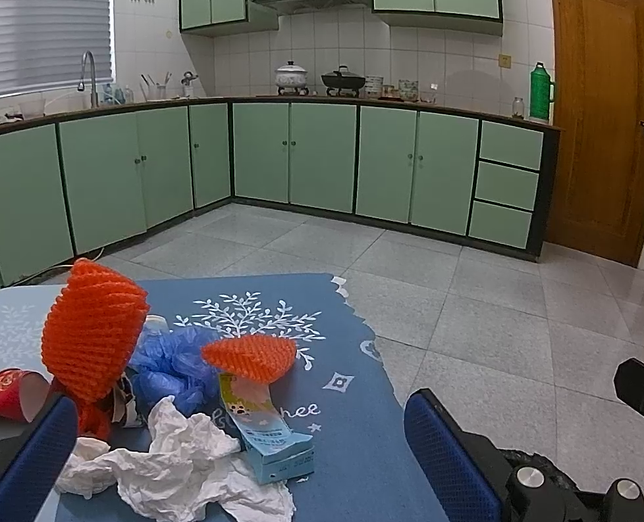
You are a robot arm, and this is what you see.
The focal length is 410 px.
measured depth of the point at (x=49, y=73) (m):
1.77
depth at the pale blue carton (m):
0.32
the red paper cup depth estimate (m):
0.27
range to the point at (x=523, y=12) (m):
2.06
blue plastic wad visible:
Yes
